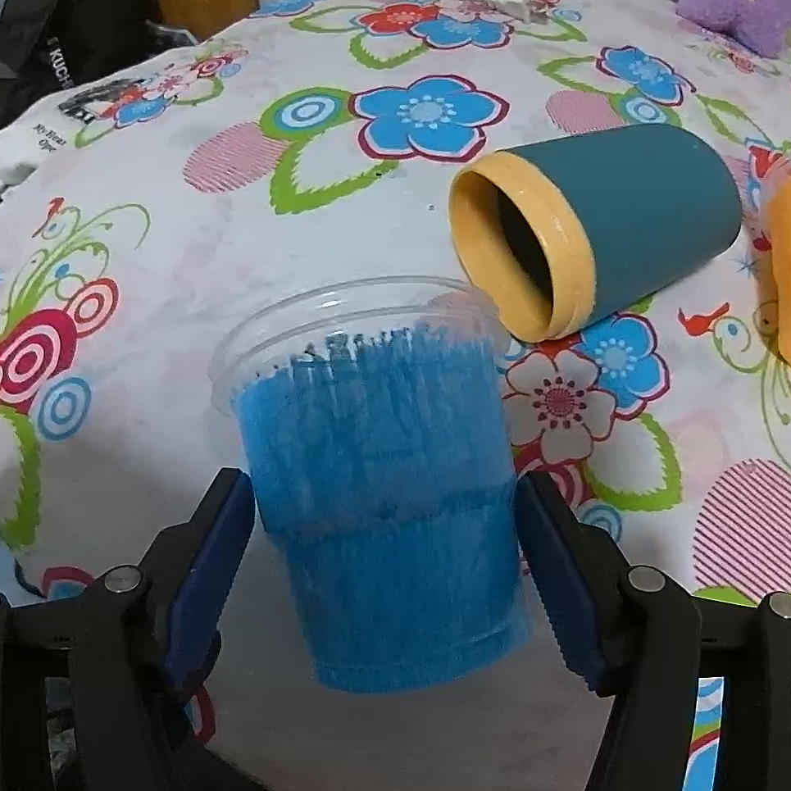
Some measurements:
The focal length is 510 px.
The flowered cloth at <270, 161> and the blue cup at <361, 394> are 0.186 metres apart.
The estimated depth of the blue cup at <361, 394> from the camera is 0.095 metres.
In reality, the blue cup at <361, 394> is 0.055 metres wide.
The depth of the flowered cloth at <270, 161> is 0.239 metres.
